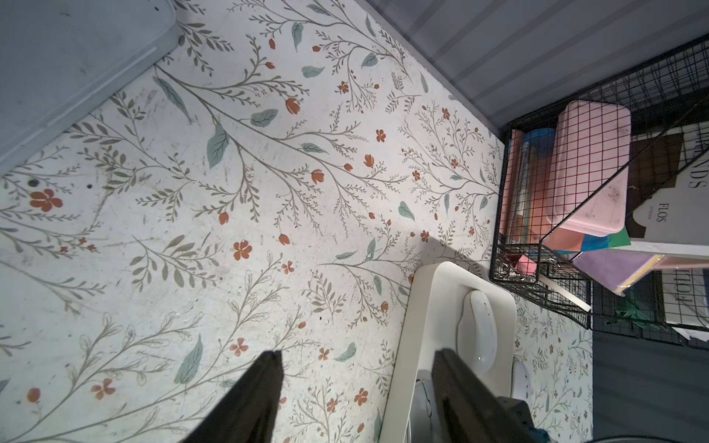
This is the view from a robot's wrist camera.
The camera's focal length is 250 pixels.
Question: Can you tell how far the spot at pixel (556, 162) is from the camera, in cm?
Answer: roughly 40.1 cm

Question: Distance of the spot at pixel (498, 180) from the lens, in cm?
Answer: roughly 46.1 cm

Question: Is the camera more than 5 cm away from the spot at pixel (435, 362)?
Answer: yes

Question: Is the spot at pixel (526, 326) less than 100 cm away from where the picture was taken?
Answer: yes

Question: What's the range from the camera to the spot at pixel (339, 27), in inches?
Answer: roughly 12.3 in

